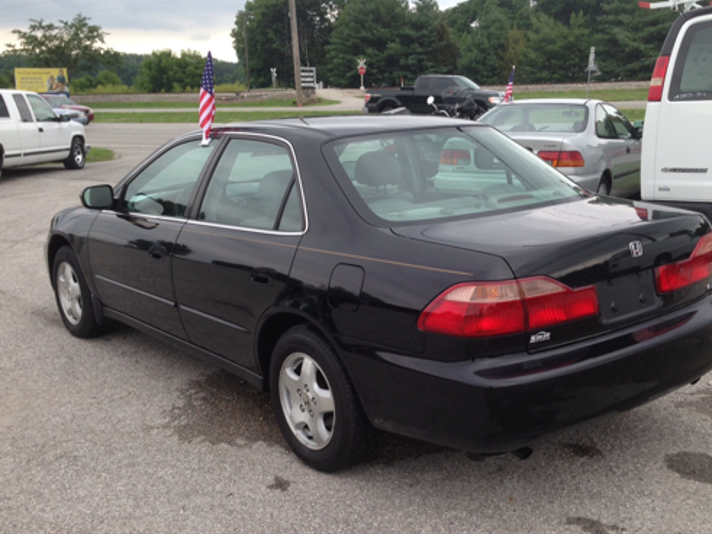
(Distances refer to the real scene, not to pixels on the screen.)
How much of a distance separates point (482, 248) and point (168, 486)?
1772mm

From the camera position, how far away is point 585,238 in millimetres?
3076

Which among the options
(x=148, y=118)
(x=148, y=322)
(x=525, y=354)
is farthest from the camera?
(x=148, y=118)

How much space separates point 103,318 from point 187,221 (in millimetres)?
1583

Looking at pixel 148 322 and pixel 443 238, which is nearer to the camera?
pixel 443 238

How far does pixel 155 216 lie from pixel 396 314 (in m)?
2.15

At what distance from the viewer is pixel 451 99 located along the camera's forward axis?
2914 centimetres

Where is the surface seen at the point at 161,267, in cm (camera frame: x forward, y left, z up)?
(449, 109, 0)

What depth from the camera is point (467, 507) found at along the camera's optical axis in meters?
3.24

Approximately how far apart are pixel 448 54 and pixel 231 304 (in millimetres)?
75798

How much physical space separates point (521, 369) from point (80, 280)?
372cm

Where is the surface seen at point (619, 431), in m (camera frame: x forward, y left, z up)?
(3.83, -1.30, -0.81)

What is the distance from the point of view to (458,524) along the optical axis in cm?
311

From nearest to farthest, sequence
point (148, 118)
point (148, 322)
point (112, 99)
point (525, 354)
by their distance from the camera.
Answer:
point (525, 354)
point (148, 322)
point (148, 118)
point (112, 99)

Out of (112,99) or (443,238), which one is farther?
(112,99)

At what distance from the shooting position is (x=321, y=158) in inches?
144

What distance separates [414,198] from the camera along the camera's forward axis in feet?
12.0

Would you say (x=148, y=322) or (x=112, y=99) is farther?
(x=112, y=99)

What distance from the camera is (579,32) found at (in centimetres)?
6750

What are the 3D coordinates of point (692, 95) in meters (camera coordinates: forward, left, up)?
(6.35, -2.74, 1.40)

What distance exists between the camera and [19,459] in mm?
3901

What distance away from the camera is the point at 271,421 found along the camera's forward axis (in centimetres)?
422

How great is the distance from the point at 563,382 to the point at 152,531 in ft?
5.66
